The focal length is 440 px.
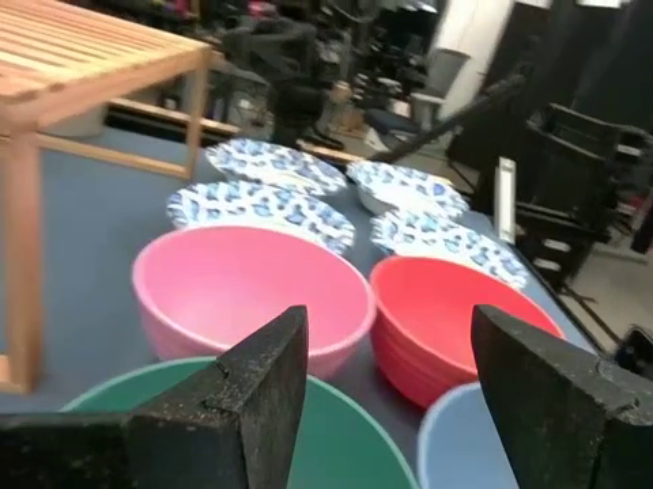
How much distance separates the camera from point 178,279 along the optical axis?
0.308 m

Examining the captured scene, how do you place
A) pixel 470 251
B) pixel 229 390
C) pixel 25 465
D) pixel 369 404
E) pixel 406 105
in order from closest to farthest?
pixel 25 465 → pixel 229 390 → pixel 369 404 → pixel 470 251 → pixel 406 105

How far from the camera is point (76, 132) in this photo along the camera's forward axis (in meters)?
0.604

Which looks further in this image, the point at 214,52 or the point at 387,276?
the point at 214,52

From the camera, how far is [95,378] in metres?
0.275

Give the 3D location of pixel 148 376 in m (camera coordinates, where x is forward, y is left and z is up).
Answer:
(0.196, 0.077, -0.058)

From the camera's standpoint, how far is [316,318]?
333 millimetres

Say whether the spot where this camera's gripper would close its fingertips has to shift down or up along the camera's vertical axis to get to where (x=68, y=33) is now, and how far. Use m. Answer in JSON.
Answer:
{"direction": "up", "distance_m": 0.174}

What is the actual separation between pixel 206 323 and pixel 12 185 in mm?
155

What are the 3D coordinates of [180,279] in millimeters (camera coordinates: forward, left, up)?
(309, 100, -24)

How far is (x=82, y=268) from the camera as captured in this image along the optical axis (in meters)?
0.364

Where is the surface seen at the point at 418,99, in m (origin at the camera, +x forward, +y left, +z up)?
(2.904, -0.613, 0.962)

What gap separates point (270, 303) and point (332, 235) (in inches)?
5.80

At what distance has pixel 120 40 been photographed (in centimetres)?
36.7

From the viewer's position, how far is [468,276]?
14.81 inches

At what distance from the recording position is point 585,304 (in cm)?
228.0

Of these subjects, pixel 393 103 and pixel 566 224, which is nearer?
pixel 566 224

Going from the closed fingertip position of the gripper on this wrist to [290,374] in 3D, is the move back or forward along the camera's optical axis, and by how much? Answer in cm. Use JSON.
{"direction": "back", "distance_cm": 2.5}

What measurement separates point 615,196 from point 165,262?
31.08 inches

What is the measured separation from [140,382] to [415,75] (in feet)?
7.261

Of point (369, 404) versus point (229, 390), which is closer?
point (229, 390)

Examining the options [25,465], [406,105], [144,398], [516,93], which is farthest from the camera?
[406,105]

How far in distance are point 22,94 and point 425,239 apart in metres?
0.444

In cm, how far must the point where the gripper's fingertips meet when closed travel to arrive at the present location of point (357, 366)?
24.8

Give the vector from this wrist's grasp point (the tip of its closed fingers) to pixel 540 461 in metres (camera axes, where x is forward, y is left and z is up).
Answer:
(-0.035, -0.021, -0.017)

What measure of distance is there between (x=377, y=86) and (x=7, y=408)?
112.09 inches

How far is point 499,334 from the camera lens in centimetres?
8.7
